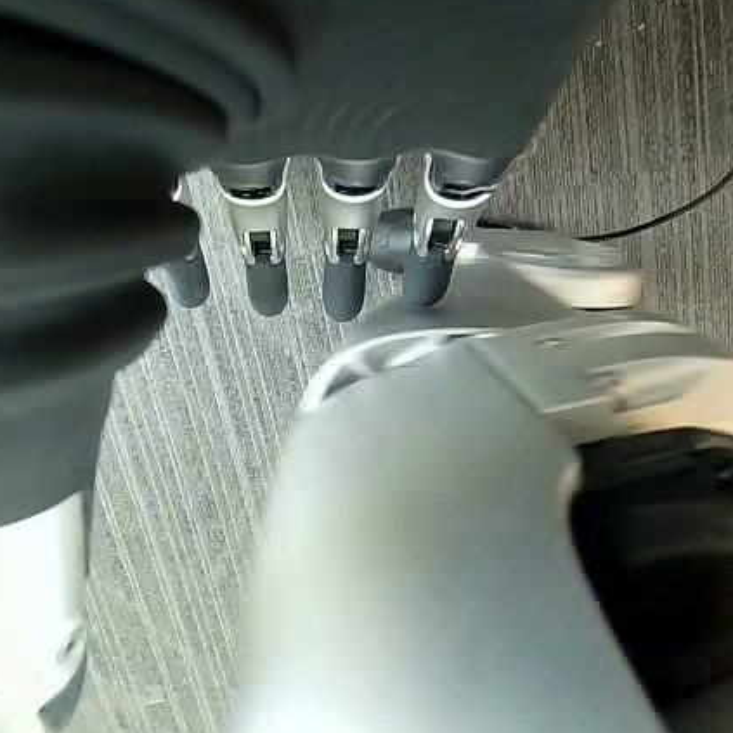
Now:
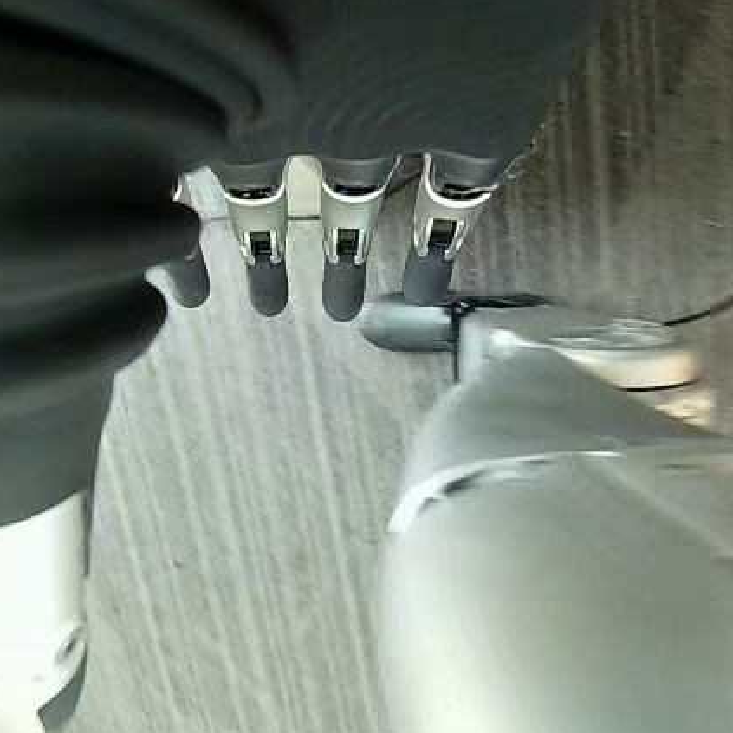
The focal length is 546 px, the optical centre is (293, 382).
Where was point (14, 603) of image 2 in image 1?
on the gripper
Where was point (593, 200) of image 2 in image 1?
hidden
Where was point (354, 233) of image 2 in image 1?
on the gripper
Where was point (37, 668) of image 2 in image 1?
on the gripper
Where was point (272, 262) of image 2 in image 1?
on the gripper
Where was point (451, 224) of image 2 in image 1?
on the gripper
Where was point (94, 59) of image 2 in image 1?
on the gripper
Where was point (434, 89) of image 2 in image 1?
on the gripper
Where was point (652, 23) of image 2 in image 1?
out of view
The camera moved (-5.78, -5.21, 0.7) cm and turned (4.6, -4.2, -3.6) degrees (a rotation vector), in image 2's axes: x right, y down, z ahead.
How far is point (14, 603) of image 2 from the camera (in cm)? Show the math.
In image 1: it moves with the camera, so can't triangulate
Depth ≈ 6.5 cm
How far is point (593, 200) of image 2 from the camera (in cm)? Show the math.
In image 1: hidden, so can't triangulate
Depth ≈ 58.1 cm
